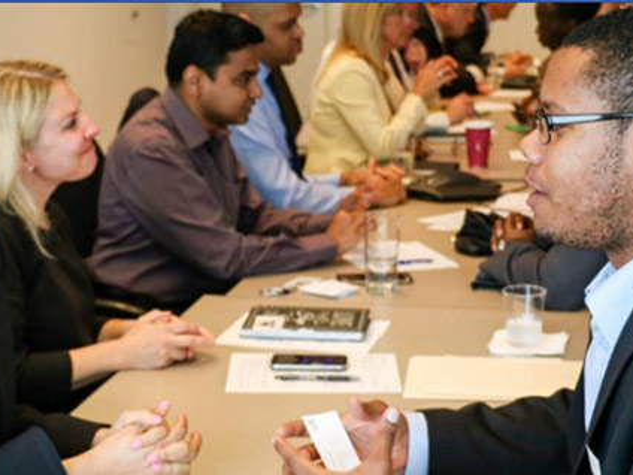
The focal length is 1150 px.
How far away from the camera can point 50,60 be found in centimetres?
565

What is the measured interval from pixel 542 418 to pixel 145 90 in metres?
2.39

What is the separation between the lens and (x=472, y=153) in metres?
4.50

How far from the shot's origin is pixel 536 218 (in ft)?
5.17

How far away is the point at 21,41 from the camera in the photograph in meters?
5.26

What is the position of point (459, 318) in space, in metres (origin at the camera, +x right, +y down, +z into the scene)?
(0.31, 0.18, 2.55)

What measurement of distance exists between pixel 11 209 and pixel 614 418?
148cm

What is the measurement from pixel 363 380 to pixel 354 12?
3.08m

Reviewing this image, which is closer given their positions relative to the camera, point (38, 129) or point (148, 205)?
point (38, 129)

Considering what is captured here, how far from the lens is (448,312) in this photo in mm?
2596

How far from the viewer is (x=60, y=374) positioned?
7.75ft

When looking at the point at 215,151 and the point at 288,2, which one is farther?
the point at 288,2

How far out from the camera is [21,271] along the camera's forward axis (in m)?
2.46

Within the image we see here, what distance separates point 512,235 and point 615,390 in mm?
1584

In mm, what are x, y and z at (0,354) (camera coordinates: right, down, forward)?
(-535, 199, 1926)

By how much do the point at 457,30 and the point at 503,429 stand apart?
250 inches

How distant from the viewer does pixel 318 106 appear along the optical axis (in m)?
4.83

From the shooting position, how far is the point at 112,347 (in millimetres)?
2333

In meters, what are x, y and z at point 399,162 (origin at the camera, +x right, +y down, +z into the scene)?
(0.31, -0.28, 4.30)

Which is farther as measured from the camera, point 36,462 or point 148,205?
point 148,205

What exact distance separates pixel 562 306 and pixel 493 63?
678 centimetres

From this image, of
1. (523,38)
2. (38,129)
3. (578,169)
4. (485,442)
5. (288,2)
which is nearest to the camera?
(578,169)

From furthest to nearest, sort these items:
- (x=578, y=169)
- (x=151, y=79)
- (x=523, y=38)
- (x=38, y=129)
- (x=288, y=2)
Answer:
(x=523, y=38) → (x=151, y=79) → (x=288, y=2) → (x=38, y=129) → (x=578, y=169)
